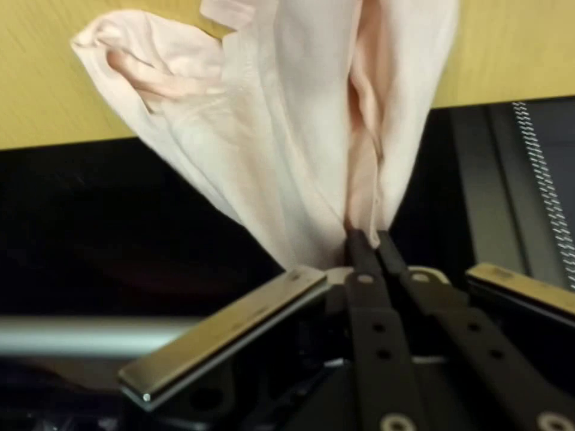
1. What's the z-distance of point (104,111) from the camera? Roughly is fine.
16 inches
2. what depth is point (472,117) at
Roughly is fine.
15 inches
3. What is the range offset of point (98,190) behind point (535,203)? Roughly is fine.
6 inches
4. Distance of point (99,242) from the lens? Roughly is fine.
18 inches
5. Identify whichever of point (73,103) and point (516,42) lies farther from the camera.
Point (73,103)
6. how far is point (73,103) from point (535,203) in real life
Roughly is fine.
16 inches
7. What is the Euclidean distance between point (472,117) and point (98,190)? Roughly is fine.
16 inches
